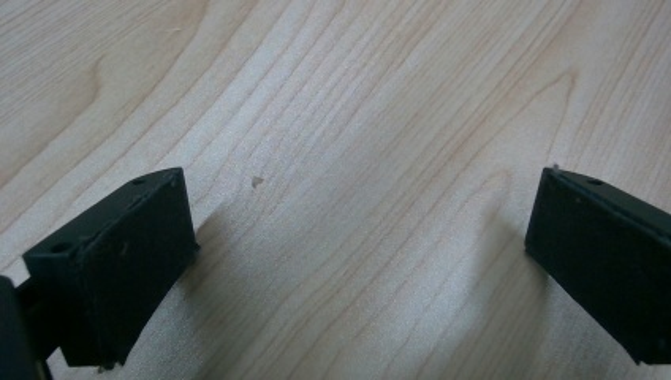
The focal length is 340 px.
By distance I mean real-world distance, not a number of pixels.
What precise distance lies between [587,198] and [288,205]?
7.3cm

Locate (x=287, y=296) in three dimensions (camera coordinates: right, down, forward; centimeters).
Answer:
(-1.3, 2.9, 9.2)

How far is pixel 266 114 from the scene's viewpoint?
114 millimetres

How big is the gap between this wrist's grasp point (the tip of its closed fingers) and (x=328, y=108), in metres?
0.03

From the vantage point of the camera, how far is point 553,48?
12.5 cm

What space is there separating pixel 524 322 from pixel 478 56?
0.09 metres

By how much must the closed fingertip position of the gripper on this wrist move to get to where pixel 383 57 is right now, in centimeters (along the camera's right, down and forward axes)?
(0.7, -4.9, 1.1)

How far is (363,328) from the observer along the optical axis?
0.09m

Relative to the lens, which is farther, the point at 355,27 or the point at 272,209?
the point at 355,27

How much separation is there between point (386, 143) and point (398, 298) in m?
0.05

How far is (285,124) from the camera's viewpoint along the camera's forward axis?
0.11m

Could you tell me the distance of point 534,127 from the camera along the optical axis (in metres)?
0.11

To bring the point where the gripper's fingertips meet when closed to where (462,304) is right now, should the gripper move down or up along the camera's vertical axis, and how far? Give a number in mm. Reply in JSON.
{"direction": "down", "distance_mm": 29}

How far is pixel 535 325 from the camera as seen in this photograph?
0.295ft

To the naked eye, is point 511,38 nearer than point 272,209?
No

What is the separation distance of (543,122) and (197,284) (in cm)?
11.9

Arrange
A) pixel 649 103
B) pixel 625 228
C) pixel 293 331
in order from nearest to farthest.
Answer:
pixel 625 228 < pixel 293 331 < pixel 649 103

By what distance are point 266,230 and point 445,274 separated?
0.05 m

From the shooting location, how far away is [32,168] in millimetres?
106

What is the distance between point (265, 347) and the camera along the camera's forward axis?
8.8 centimetres

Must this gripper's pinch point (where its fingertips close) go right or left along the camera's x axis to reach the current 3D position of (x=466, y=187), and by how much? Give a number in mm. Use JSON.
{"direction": "right", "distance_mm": 30}

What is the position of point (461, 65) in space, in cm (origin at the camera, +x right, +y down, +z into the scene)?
(4.5, -4.4, 12.2)

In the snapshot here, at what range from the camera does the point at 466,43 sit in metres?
0.12

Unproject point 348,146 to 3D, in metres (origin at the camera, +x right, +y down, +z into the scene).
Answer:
(0.004, -0.014, 0.110)

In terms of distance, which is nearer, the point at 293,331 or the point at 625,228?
the point at 625,228

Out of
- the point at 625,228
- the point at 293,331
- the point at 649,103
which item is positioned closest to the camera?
the point at 625,228

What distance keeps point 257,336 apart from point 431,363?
0.04m
